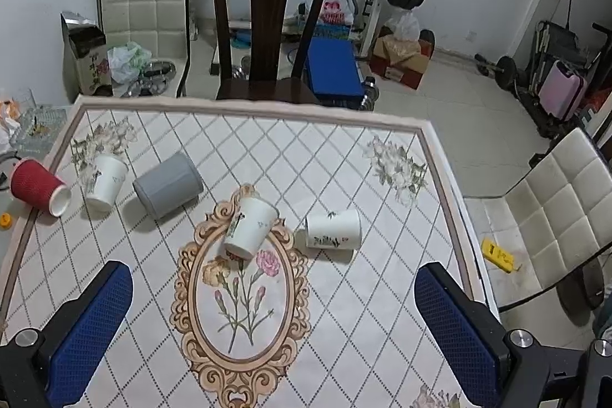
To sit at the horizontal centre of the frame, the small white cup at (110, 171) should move right.
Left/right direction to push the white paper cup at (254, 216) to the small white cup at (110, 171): left.
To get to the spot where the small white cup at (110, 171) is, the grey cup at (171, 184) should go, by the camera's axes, 0.12 metres to the left, 0.02 metres up and 0.02 metres forward.
